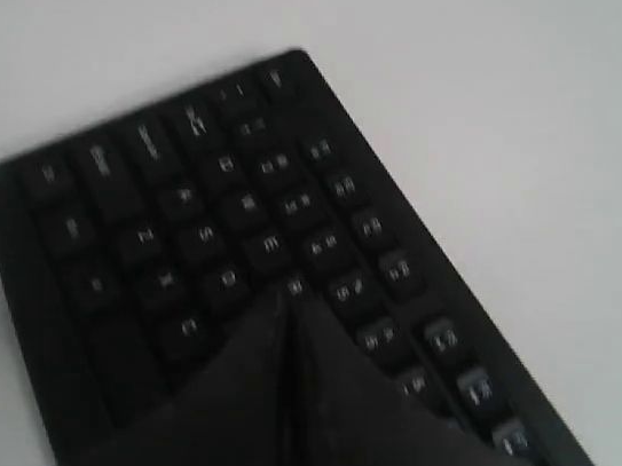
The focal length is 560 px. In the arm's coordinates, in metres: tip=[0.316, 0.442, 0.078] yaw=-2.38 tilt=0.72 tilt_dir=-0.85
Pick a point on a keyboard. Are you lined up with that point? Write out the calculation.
Keyboard: pixel (140, 229)
Going straight down, the gripper lands at: (272, 384)
Gap right in the image ~ -0.049 m
Gap up in the image ~ 0.050 m
Image right, in the arm's axes = (cos(yaw), sin(yaw)) = (cos(-2.38), sin(-2.38)) = (-0.724, -0.690)
Image up, in the arm's axes = (-sin(yaw), cos(yaw)) = (0.690, -0.724)
Move = gap right * image right + gap up * image up = -0.049 * (-0.724, -0.690) + 0.050 * (0.690, -0.724) = (0.070, -0.002) m
Target = tip + move = (0.316, 0.442) + (0.070, -0.002) = (0.386, 0.440) m
Length of the move = sqrt(0.070**2 + (-0.002)**2) = 0.070 m
Lined up (within 0.02 m)? 0.070 >= 0.02, so no
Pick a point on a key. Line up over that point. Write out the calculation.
Key: pixel (112, 189)
Going straight down, the gripper lands at: (272, 384)
Gap right in the image ~ -0.060 m
Gap up in the image ~ 0.067 m
Image right, in the arm's axes = (cos(yaw), sin(yaw)) = (cos(-2.38), sin(-2.38)) = (-0.724, -0.690)
Image up, in the arm's axes = (-sin(yaw), cos(yaw)) = (0.690, -0.724)
Move = gap right * image right + gap up * image up = -0.060 * (-0.724, -0.690) + 0.067 * (0.690, -0.724) = (0.090, -0.007) m
Target = tip + move = (0.316, 0.442) + (0.090, -0.007) = (0.406, 0.435) m
Length of the move = sqrt(0.090**2 + (-0.007)**2) = 0.090 m
Already lined up (within 0.02 m)? 0.090 >= 0.02, so no
